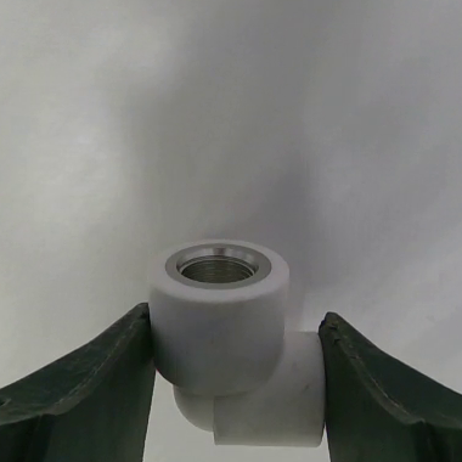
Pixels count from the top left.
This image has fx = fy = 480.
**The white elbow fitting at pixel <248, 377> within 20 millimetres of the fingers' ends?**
No.

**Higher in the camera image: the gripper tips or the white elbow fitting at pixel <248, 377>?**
The gripper tips.

